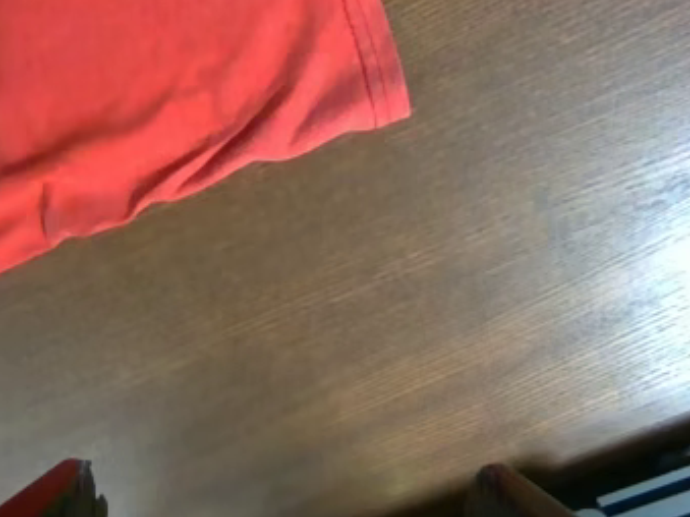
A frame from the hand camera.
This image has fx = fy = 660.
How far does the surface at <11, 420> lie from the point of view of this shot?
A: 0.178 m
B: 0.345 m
B

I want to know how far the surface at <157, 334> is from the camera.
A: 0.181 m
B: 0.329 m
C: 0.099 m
B

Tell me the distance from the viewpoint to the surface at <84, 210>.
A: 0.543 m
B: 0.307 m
B

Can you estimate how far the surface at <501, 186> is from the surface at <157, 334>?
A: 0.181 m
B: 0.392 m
A

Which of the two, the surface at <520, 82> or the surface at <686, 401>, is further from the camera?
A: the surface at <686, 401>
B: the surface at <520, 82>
A

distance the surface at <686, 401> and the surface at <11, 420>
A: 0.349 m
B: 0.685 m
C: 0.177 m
A

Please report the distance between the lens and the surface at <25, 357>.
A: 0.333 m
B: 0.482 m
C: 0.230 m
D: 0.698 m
A

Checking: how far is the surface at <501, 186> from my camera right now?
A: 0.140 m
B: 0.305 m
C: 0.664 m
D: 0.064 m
B

